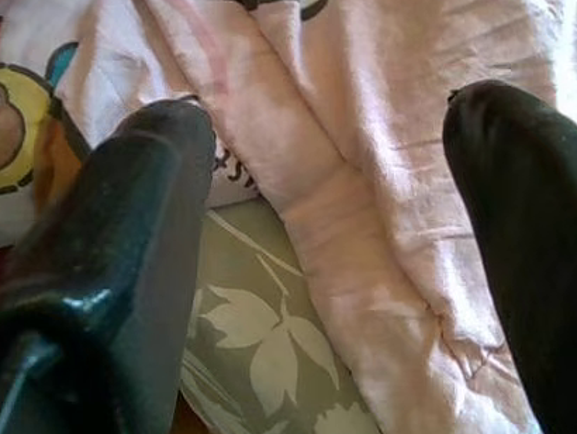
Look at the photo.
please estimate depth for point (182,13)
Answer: 0.328 m
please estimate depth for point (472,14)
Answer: 0.265 m
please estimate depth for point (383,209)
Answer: 0.261 m
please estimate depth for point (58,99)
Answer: 0.312 m
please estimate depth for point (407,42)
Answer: 0.279 m
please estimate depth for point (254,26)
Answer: 0.322 m
